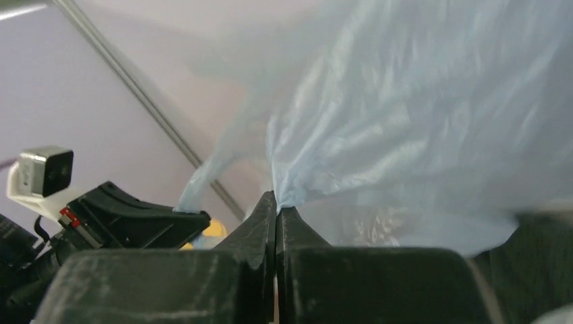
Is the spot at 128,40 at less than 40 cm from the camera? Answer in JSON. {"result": false}
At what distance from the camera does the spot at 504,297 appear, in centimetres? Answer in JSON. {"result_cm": 47.1}
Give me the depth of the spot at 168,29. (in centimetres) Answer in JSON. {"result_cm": 71.8}
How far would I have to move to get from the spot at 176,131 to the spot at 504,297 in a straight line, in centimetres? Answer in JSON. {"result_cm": 94.6}
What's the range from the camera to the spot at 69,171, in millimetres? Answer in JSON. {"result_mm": 284}
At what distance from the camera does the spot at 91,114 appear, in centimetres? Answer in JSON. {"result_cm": 80.9}
